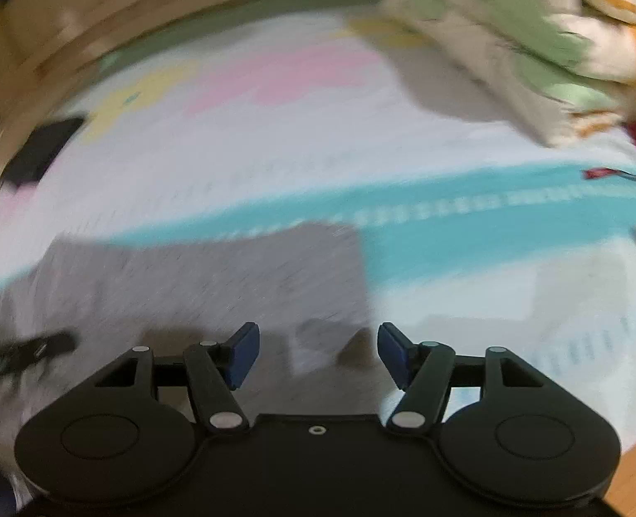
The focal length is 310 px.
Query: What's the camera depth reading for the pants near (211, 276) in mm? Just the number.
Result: 240
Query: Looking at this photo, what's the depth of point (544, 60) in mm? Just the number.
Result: 202
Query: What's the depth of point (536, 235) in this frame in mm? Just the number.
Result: 212
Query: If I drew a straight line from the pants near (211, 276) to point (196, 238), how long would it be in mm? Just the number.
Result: 47
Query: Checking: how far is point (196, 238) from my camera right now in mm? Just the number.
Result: 263
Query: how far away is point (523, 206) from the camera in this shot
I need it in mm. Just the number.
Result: 229
